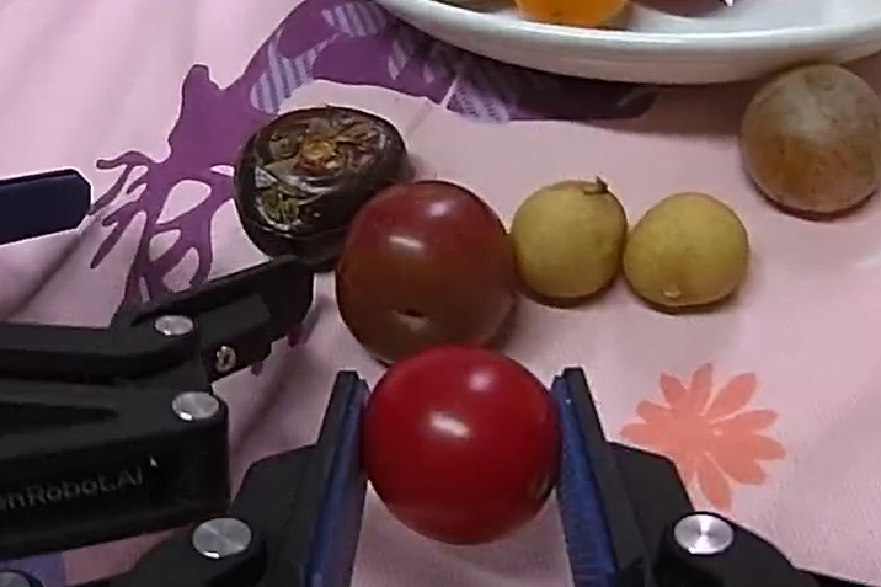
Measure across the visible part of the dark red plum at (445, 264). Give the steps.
Actual span ≈ 3.8 cm
Endpoints: (337, 284), (513, 252)
Apparent span = √((513 - 337)² + (284 - 252)²) = 179 px
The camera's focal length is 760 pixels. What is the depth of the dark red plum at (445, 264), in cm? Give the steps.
Distance from the camera = focal length × actual span / apparent span = 760 × 3.8 / 179 = 16.1 cm
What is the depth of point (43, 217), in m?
0.20
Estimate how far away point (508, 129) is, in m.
0.21
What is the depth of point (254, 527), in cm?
7.6
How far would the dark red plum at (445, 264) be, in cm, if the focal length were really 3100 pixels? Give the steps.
Distance from the camera = focal length × actual span / apparent span = 3100 × 3.8 / 179 = 65.8 cm
